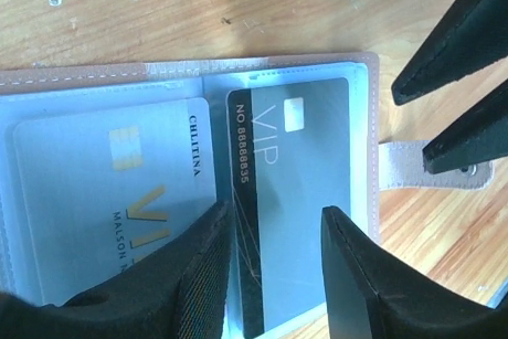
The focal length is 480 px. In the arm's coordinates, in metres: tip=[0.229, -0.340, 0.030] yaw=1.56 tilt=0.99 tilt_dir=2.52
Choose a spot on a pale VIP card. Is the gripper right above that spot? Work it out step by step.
Pale VIP card: at (115, 165)
Spot straight below the gripper: (257, 207)
Error right in the image ≈ -0.046 m
Error up in the image ≈ 0.018 m
Image right, in the arm's axes = (cos(yaw), sin(yaw)) = (cos(1.56), sin(1.56)) = (0.011, 1.000)
Image up, in the arm's axes = (-sin(yaw), cos(yaw)) = (-1.000, 0.011)
Move = error right * image right + error up * image up = -0.046 * (0.011, 1.000) + 0.018 * (-1.000, 0.011) = (-0.019, -0.046) m
New position = tip + move = (0.229, -0.340) + (-0.019, -0.046) = (0.210, -0.386) m
Length of the move = sqrt((-0.019)^2 + (-0.046)^2) = 0.050 m
Lined up (within 0.02 m)? 0.050 >= 0.02, so no
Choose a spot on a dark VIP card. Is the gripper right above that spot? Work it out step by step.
Dark VIP card: at (287, 118)
Spot straight below the gripper: (257, 207)
Error right in the image ≈ 0.011 m
Error up in the image ≈ 0.029 m
Image right, in the arm's axes = (cos(yaw), sin(yaw)) = (cos(1.56), sin(1.56)) = (0.011, 1.000)
Image up, in the arm's axes = (-sin(yaw), cos(yaw)) = (-1.000, 0.011)
Move = error right * image right + error up * image up = 0.011 * (0.011, 1.000) + 0.029 * (-1.000, 0.011) = (-0.029, 0.011) m
New position = tip + move = (0.229, -0.340) + (-0.029, 0.011) = (0.200, -0.329) m
Length of the move = sqrt((-0.029)^2 + 0.011^2) = 0.031 m
Lined up (within 0.02 m)? 0.031 >= 0.02, so no
